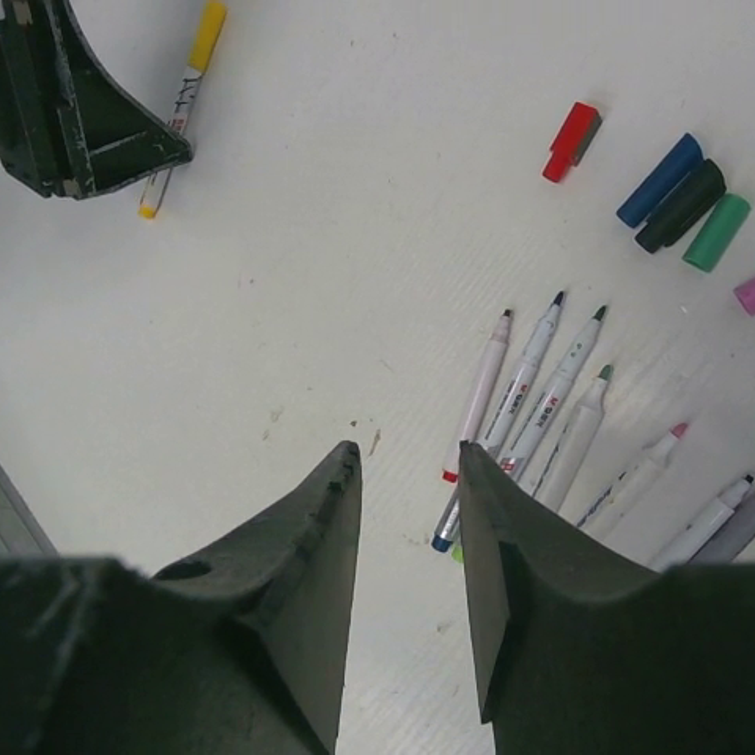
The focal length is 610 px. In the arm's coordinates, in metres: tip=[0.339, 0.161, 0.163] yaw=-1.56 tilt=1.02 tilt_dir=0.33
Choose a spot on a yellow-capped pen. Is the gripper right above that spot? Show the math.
Yellow-capped pen: pixel (205, 35)
Spot straight below the gripper: (554, 439)
Offset right in the image ≈ -0.218 m
Offset up in the image ≈ 0.250 m
Image right, in the arm's axes = (cos(yaw), sin(yaw)) = (cos(-1.56), sin(-1.56)) = (0.011, -1.000)
Image up, in the arm's axes = (-sin(yaw), cos(yaw)) = (1.000, 0.011)
Move = offset right × image right + offset up × image up = -0.218 × (0.011, -1.000) + 0.250 × (1.000, 0.011) = (0.248, 0.221) m
Target = tip + move = (0.339, 0.161) + (0.248, 0.221) = (0.587, 0.382) m
Distance to move = √(0.248² + 0.221²) = 0.332 m
Lined up (within 0.02 m)? 0.332 ≥ 0.02, so no
